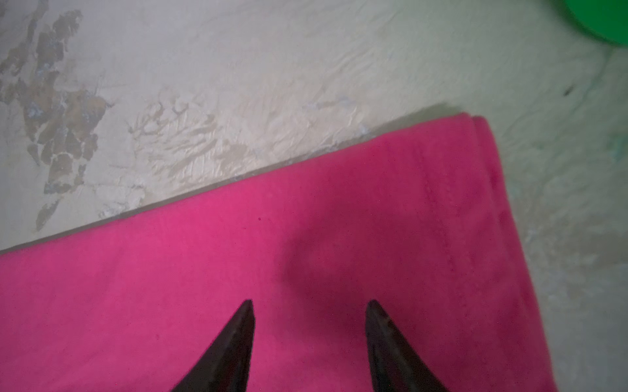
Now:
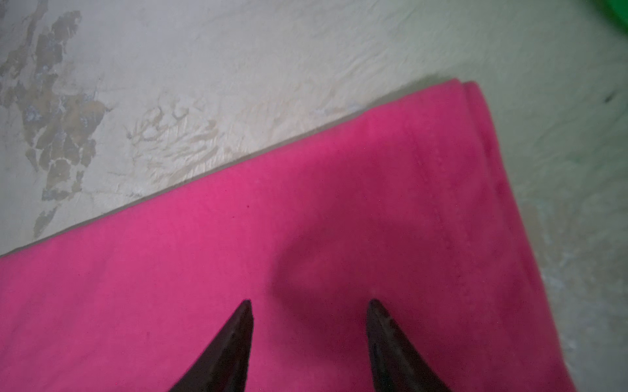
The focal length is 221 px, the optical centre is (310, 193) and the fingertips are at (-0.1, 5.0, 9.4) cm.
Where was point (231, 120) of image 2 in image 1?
[229, 114]
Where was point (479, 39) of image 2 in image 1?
[455, 38]
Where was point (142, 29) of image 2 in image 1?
[143, 28]
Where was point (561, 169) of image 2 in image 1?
[527, 156]
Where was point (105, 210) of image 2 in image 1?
[107, 203]
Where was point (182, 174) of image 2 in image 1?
[182, 166]
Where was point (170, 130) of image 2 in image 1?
[171, 124]
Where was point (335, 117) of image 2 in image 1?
[326, 111]
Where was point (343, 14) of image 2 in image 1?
[334, 15]
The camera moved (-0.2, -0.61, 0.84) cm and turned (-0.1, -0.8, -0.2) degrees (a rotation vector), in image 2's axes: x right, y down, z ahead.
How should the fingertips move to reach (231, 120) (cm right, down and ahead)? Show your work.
Same point in image 1: (229, 114)
Lens distortion: small
Corrected for the turn = (229, 114) rotated by (0.1, 0.8, 0.2) degrees = (233, 114)
Parallax in y = 114 - 120 = -6 px, too small to triangulate
Estimated depth ≈ 12.7 cm
Right of the camera ≈ -4.5 cm
Down from the camera ≈ -3.9 cm
Offset = (right, down, depth) - fingertips = (-4.5, -3.9, 12.7) - (-0.1, 5.0, 9.4) = (-4.4, -8.9, 3.3) cm
Between the fingers? no
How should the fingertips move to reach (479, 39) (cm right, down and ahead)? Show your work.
Same point in image 1: (455, 38)
Lens distortion: small
Corrected for the turn = (455, 38) rotated by (0.1, 0.8, 0.2) degrees = (460, 36)
Parallax in x = 460 - 479 = -19 px
Pixels from centre = 460 - 310 = 150 px
Depth = (focal length * move right - pixels from centre * move ahead) / parallax = (221 * (-0.2) - 150 * 0.84) / (-19) = (-44.2 - 126) / (-19) = -170.2 / (-19) = 9.0 cm
Right of the camera ≈ 6.9 cm
Down from the camera ≈ -5.9 cm
Offset = (right, down, depth) - fingertips = (6.9, -5.9, 9.0) - (-0.1, 5.0, 9.4) = (7.0, -10.9, -0.4) cm
Between the fingers? no
